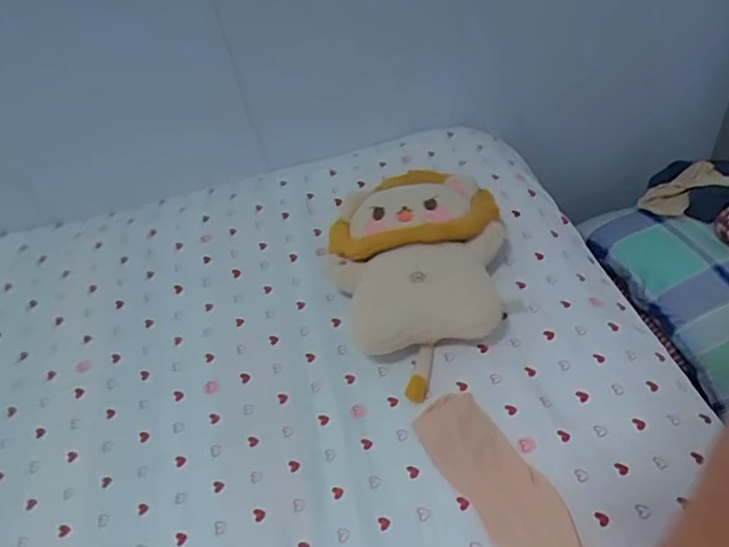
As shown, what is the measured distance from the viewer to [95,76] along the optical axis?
800mm

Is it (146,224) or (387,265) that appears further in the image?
(146,224)

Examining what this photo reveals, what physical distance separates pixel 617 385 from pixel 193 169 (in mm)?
783

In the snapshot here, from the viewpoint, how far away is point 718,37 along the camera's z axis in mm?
1120

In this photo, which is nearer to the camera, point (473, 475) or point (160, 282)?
point (473, 475)

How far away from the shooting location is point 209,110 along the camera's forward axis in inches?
35.34

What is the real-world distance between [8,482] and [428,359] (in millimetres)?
542

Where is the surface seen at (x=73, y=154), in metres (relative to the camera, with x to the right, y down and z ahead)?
(-0.461, -0.190, 0.985)

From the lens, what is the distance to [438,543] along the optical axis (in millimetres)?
627

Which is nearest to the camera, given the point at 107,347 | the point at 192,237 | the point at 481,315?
the point at 481,315

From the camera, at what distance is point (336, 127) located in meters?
1.03

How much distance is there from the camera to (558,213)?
0.98 metres

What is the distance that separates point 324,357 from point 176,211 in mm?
428

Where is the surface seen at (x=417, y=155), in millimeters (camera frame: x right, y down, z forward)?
(101, -221, 1095)

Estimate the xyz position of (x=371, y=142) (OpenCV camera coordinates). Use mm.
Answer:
(14, -250, 1121)

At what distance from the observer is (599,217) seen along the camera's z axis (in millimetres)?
1246

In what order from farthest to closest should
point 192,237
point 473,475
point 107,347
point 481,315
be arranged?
point 192,237
point 107,347
point 481,315
point 473,475

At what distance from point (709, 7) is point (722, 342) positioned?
63.0 centimetres

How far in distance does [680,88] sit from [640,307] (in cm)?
46.2

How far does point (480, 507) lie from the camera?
2.067ft

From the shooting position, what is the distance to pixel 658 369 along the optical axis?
735 mm

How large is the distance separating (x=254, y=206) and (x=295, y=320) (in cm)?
26.7
